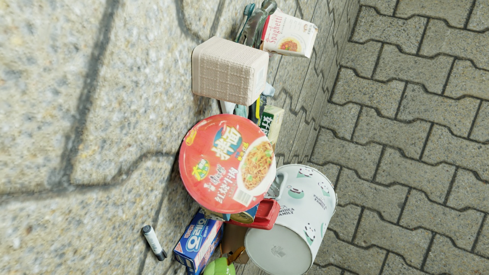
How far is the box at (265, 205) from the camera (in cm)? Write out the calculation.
Edges: (232, 224), (285, 172)
True span ≈ 19.5 cm
Span in pixels = √((285 − 232)² + (224 − 172)²) = 74 px
Focal length ≈ 350 px
Distance from the camera = focal length × true span ÷ span in pixels = 350 × 19.5 ÷ 74 = 92.2 cm
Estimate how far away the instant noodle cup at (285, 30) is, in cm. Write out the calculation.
Edges: (263, 27), (314, 42)
True span ≈ 13.0 cm
Span in pixels = √((314 − 263)² + (42 − 27)²) = 53 px
Distance from the camera = focal length × true span ÷ span in pixels = 350 × 13.0 ÷ 53 = 85.8 cm
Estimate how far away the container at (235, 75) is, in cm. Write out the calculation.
Edges: (191, 62), (266, 79)
True span ≈ 13.6 cm
Span in pixels = √((266 − 191)² + (79 − 62)²) = 77 px
Distance from the camera = focal length × true span ÷ span in pixels = 350 × 13.6 ÷ 77 = 61.8 cm
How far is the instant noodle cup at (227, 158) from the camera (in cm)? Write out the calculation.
Edges: (227, 113), (227, 214)
True span ≈ 19.8 cm
Span in pixels = 214 − 113 = 101 px
Distance from the camera = focal length × true span ÷ span in pixels = 350 × 19.8 ÷ 101 = 68.6 cm
